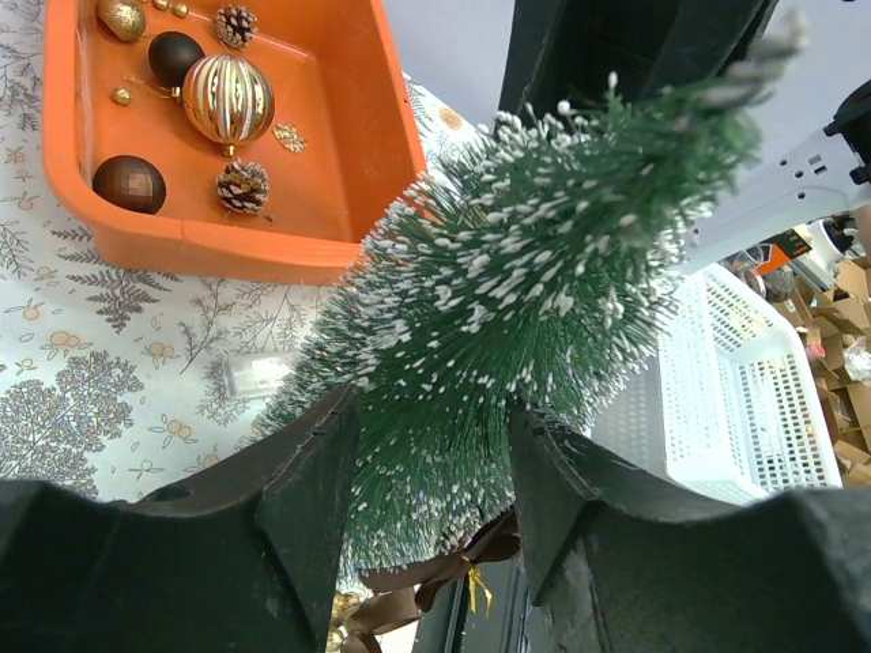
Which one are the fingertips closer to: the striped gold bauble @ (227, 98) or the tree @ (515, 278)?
tree
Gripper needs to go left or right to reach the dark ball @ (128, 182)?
left
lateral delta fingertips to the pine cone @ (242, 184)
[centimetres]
16.3 left
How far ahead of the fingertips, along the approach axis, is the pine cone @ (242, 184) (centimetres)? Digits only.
29.8
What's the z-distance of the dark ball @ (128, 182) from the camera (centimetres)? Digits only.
38.0
